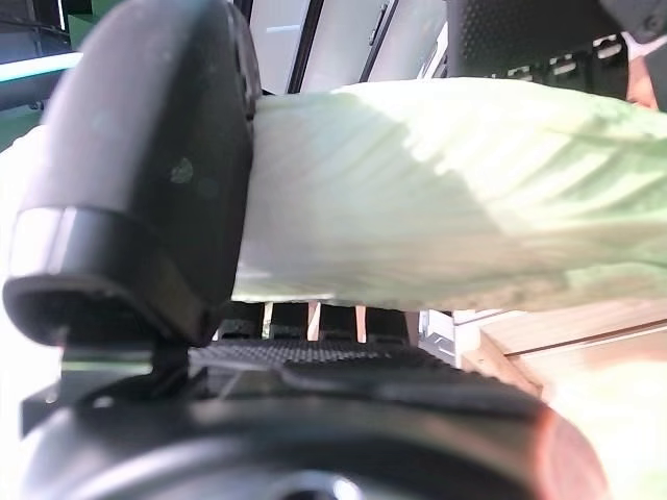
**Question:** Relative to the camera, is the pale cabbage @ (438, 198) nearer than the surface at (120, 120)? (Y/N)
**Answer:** N

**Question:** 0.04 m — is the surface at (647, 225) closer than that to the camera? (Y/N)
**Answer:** N

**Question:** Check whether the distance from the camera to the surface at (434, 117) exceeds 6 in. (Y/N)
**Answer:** N

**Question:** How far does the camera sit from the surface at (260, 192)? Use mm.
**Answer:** Around 88 mm.

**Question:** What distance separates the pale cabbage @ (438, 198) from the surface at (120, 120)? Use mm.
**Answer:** 76 mm

